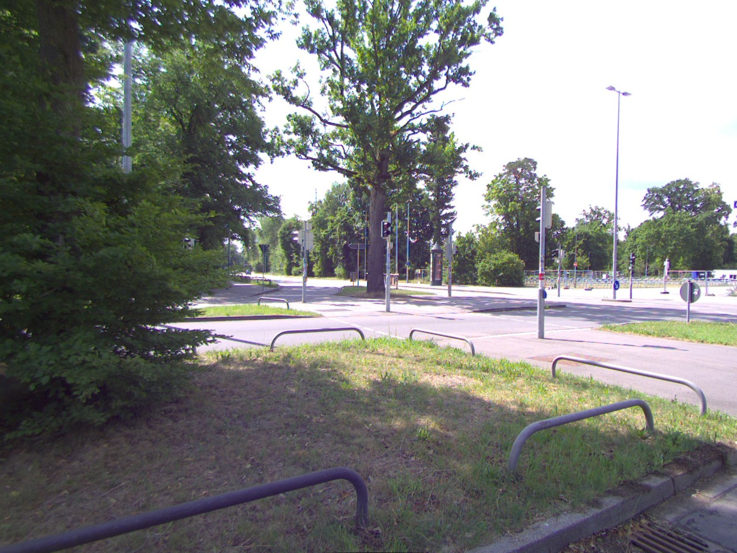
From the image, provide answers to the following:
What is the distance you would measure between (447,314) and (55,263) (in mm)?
12900

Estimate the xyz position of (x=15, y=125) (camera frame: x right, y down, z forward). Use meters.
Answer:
(-2.75, -1.14, 3.62)

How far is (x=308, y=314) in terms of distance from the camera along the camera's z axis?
13.8 m

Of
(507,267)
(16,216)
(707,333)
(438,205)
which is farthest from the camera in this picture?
(438,205)

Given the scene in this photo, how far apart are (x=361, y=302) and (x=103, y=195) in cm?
1442

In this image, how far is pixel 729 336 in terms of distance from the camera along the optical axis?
10.0 m

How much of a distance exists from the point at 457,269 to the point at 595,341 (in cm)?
5134

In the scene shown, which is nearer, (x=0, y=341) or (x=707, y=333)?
(x=0, y=341)

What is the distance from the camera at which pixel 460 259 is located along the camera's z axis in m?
60.3

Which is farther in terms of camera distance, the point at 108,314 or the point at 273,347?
the point at 273,347

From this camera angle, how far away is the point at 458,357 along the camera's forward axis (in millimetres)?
7220

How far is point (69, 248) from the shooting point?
13.2ft

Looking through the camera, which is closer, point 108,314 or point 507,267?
point 108,314

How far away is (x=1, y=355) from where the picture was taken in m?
3.51

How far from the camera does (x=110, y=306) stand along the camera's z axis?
376 centimetres

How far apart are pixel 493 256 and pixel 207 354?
5153 cm

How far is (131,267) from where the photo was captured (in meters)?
3.70

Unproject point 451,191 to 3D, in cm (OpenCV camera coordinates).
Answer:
(1237, -1224, 6743)

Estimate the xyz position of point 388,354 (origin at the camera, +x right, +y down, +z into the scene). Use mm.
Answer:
(336, 1209, 7321)

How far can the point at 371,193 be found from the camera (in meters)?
24.6

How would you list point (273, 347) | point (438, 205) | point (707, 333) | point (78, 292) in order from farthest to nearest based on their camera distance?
point (438, 205)
point (707, 333)
point (273, 347)
point (78, 292)

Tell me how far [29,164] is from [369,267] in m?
21.0

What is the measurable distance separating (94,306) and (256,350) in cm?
374
